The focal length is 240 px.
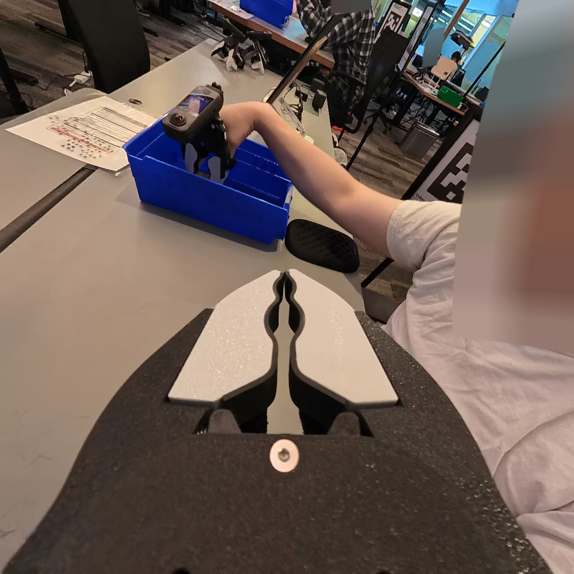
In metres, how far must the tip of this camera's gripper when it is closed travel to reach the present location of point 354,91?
2.316

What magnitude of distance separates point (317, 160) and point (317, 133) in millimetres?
793

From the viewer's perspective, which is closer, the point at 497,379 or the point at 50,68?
the point at 497,379

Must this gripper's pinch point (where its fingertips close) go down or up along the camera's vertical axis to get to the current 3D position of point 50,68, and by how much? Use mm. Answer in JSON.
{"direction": "up", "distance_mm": 1707}

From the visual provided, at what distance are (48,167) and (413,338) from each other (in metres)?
0.711

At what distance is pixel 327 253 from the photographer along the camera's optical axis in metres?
0.534

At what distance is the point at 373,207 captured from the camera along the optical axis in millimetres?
462

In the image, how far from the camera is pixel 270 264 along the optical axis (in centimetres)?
48.3

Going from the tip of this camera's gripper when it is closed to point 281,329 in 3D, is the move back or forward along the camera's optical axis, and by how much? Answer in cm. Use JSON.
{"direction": "forward", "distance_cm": 25.9}

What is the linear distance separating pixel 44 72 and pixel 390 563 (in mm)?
3061

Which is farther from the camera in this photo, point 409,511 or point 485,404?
point 485,404

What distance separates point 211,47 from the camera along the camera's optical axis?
1.312 m

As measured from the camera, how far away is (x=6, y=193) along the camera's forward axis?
375 mm

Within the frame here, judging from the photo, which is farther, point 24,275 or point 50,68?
point 50,68

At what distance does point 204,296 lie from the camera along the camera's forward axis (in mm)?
390

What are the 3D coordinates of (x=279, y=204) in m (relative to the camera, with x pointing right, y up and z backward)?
(-0.019, 0.210, -0.611)

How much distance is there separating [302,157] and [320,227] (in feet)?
0.552

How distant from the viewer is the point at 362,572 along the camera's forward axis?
3.7cm

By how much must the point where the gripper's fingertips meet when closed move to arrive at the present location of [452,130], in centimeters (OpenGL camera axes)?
(44.9, 41.8, -50.9)

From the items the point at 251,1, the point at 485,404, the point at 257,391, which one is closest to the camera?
the point at 257,391

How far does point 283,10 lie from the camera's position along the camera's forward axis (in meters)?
1.445

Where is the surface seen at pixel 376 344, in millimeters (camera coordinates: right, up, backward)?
(30, -20, -82)

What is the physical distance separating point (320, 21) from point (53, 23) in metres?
2.762

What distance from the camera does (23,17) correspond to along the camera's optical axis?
220.6 centimetres

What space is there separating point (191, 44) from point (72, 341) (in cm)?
475.3

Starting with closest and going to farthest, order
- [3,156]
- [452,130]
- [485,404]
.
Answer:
1. [485,404]
2. [3,156]
3. [452,130]

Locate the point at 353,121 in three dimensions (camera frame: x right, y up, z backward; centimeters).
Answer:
(58.9, 146.2, -213.2)
